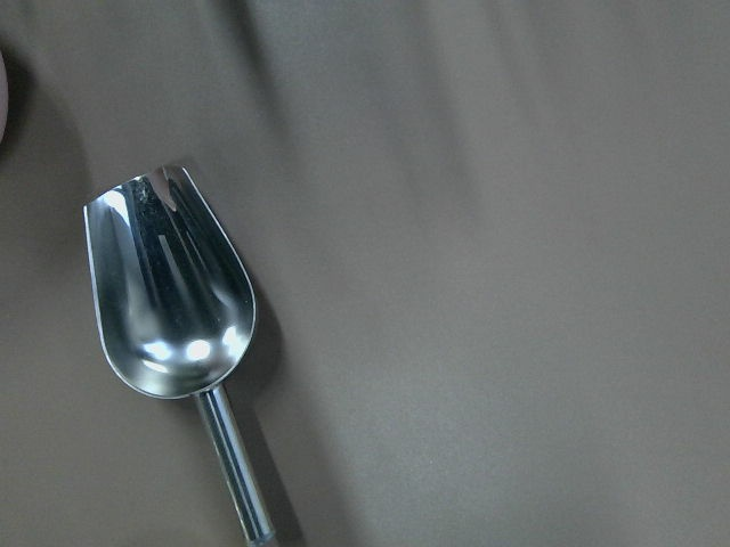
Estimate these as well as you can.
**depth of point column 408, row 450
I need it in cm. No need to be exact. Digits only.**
36

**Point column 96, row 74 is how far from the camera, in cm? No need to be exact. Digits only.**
35

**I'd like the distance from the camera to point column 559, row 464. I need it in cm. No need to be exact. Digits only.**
36

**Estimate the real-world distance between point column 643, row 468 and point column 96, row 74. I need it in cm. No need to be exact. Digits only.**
45

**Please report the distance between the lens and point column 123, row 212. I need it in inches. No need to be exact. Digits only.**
13

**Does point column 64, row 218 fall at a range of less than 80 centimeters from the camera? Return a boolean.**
true

